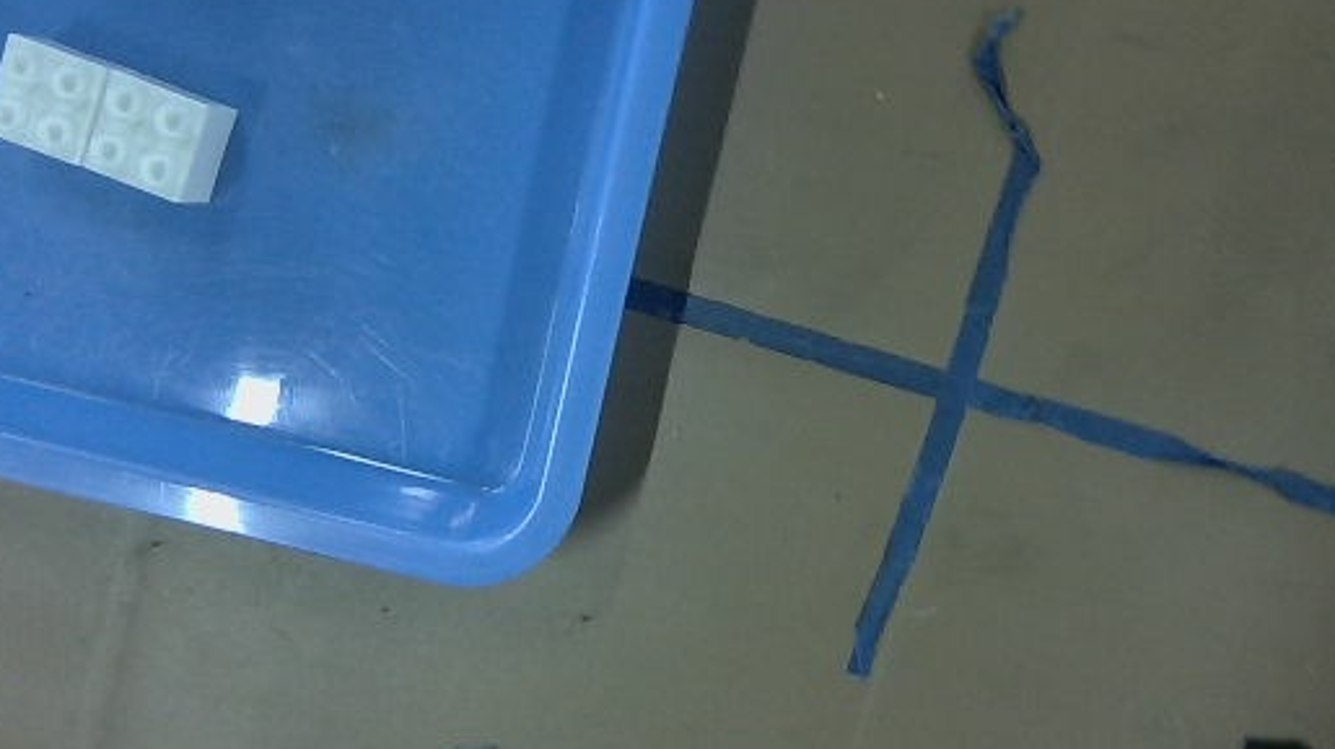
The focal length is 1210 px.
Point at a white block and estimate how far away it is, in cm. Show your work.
Pixel: (47, 97)
Edges: (28, 146), (61, 48)
Apparent size = sqrt((61 - 28)^2 + (146 - 48)^2) = 103 px
Real size ≈ 3.2 cm
Distance from the camera = focal length * real size / apparent size = 1210 * 3.2 / 103 = 37.6 cm
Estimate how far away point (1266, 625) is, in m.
0.39
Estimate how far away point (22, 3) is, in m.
0.39
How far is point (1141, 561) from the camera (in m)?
0.39
